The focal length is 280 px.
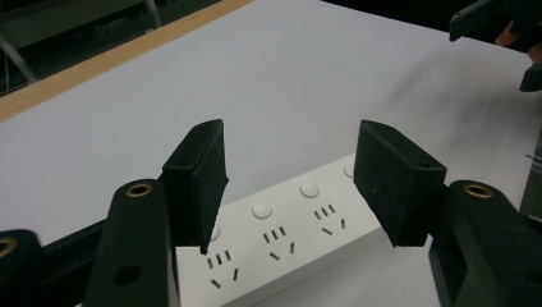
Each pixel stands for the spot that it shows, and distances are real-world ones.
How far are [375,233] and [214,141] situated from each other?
0.534ft

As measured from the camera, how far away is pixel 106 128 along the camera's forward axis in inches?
13.05

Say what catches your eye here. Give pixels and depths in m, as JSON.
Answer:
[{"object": "strip", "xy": [281, 236], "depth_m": 0.200}]

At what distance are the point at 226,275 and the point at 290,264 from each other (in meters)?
0.04

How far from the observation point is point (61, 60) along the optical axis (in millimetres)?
1674

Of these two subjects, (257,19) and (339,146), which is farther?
(257,19)

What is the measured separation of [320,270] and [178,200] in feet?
0.54

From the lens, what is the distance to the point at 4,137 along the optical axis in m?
0.33

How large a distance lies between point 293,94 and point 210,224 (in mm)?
293

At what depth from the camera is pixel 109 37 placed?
1.82 m

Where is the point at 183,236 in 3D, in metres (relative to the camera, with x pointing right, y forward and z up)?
(-0.026, 0.083, -0.025)

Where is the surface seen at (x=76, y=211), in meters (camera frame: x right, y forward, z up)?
(-0.181, 0.255, -0.054)

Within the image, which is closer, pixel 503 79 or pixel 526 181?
pixel 526 181

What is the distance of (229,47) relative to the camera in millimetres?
450

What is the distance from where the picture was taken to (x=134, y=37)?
6.181 feet

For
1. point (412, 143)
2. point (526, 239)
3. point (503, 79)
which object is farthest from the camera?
point (503, 79)

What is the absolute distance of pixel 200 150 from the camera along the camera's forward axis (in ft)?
0.28

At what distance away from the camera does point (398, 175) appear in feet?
0.27
